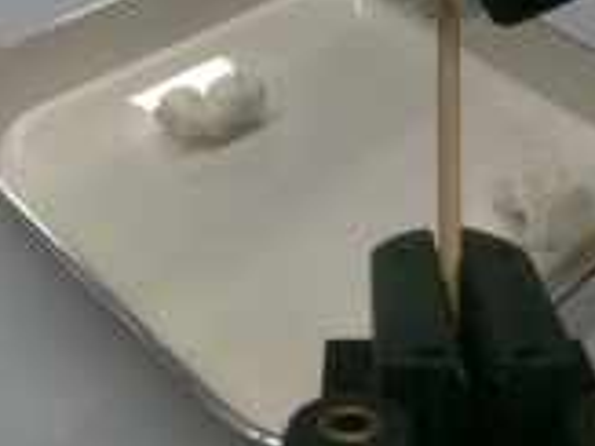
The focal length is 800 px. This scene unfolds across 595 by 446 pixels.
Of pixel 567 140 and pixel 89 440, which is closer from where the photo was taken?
pixel 89 440

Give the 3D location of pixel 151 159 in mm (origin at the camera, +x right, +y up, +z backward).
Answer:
(-37, 16, -210)

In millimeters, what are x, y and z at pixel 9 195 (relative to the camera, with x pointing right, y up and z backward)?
(-61, 6, -175)

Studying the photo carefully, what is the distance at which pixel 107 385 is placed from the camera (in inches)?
6.51

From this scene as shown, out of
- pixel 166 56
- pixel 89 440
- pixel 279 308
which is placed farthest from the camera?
pixel 166 56

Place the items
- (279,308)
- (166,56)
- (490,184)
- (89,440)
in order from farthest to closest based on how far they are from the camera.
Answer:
(166,56), (490,184), (279,308), (89,440)

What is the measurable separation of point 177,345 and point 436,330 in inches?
3.98

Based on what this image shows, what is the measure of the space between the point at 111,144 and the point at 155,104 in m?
0.020

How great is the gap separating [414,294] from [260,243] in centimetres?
10.7

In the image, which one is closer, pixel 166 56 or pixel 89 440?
pixel 89 440

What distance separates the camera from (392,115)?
225 millimetres

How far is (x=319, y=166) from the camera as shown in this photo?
8.24 inches

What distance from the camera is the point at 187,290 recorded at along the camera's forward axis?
7.12 inches

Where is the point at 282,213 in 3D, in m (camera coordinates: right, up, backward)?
(-0.003, 0.002, -0.197)

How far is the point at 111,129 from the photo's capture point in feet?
0.714

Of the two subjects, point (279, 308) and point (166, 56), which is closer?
point (279, 308)

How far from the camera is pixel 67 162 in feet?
0.683

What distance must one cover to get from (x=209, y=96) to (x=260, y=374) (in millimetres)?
81

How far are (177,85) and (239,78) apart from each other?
1.6 cm

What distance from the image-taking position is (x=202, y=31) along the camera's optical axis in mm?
249

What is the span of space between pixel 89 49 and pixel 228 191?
62 millimetres

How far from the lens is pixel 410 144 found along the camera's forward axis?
216 mm

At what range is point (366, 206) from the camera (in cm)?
20.0
